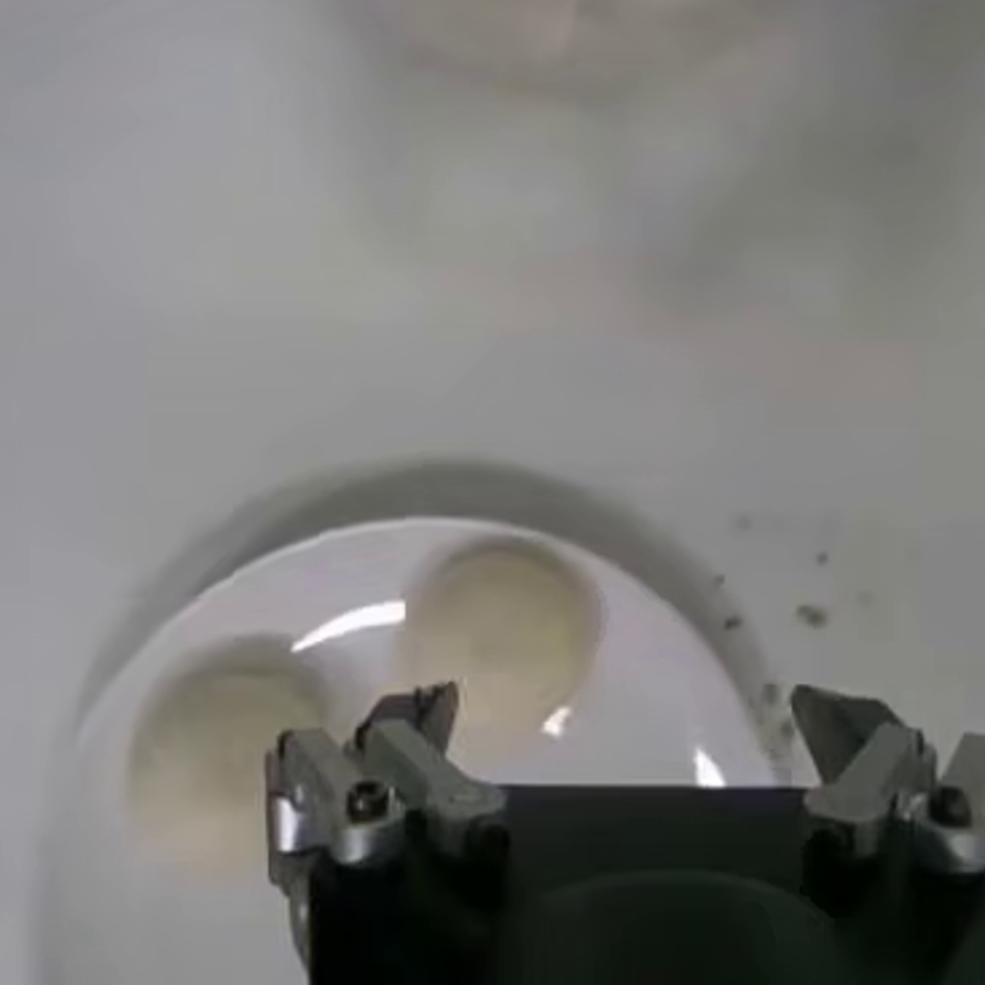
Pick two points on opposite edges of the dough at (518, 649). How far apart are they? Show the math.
True size ≈ 8.2 cm
Edges: (433, 577), (572, 695)
Size in pixels = √((572 − 433)² + (695 − 577)²) = 182 px
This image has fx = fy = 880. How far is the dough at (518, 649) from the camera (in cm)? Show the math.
Distance = focal length × true size / size in pixels = 880 × 8.2 / 182 = 39.6 cm
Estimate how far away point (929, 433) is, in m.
0.432
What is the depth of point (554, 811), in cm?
15.4
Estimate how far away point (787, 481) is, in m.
0.421
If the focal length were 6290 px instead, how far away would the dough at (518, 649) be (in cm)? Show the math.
Distance = focal length × true size / size in pixels = 6290 × 8.2 / 182 = 283.4 cm
